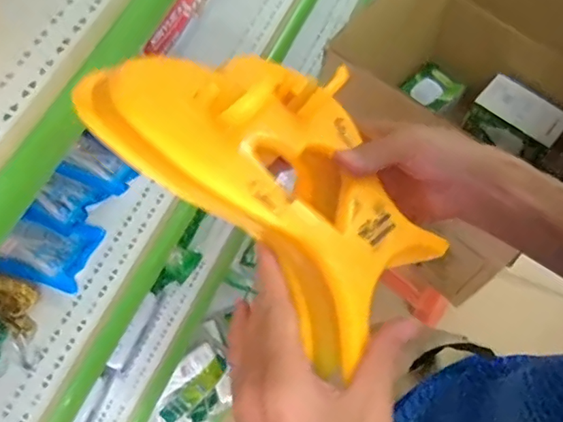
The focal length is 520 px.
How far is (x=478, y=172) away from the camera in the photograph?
14.88 inches

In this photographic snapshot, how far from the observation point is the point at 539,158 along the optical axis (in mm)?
1068

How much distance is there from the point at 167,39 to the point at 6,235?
371 mm

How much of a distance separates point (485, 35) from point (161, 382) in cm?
98.7

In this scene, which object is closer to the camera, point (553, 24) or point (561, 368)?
point (561, 368)

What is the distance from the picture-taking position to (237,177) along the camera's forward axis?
31.5cm

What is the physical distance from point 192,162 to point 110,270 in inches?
17.67

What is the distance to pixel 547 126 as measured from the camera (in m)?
1.04

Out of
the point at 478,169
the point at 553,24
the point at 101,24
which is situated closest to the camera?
the point at 478,169

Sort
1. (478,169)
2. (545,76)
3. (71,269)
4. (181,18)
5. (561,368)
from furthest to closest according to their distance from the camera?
1. (545,76)
2. (181,18)
3. (71,269)
4. (478,169)
5. (561,368)

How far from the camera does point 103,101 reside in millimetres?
335

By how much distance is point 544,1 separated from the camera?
0.94 meters

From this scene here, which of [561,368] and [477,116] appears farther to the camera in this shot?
[477,116]

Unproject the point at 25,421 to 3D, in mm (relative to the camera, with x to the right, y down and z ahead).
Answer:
(-314, 259, 637)

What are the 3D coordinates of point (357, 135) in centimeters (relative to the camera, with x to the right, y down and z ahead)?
(5.9, -5.8, 39.5)

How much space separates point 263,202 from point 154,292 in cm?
74.3

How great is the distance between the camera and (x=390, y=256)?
356mm

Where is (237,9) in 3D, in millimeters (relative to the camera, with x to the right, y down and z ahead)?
(-75, -347, 889)

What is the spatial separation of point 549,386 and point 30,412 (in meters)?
0.59

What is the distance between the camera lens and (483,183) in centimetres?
38.0

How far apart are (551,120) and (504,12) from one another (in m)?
0.24

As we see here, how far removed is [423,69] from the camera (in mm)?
1179

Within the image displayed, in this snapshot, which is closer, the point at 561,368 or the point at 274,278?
the point at 274,278
